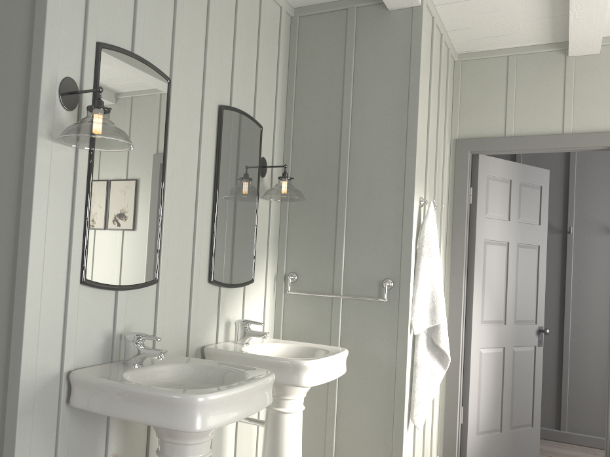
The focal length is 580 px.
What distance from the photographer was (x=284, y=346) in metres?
2.91

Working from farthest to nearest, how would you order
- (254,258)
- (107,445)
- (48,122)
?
(254,258), (107,445), (48,122)

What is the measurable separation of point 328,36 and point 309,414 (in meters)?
2.12

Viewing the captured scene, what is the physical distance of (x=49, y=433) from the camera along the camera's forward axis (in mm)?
1789

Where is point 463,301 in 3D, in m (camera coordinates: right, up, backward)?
(1.04, -0.48, -3.93)

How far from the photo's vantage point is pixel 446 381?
153 inches

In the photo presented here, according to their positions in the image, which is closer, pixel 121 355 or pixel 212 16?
pixel 121 355

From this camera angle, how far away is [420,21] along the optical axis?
10.2 ft

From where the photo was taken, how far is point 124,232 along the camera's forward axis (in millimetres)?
2083

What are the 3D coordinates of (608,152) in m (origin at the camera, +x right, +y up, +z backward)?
(2.40, 0.60, -4.86)

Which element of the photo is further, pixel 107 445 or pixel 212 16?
pixel 212 16

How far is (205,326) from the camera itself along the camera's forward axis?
263 cm

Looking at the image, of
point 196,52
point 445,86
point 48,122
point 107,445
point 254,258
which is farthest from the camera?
point 445,86

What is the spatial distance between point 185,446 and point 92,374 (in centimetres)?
39

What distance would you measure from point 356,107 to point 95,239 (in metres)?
1.77

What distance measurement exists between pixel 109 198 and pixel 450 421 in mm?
2829

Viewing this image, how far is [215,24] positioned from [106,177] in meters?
1.05

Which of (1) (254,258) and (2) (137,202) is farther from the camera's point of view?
(1) (254,258)

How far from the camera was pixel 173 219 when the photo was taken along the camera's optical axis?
2386mm

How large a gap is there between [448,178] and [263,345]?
6.11ft

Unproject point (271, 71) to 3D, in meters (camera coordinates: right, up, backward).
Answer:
(-0.18, 0.87, -3.20)

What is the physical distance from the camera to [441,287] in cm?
314

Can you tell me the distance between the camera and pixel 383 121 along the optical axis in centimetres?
316
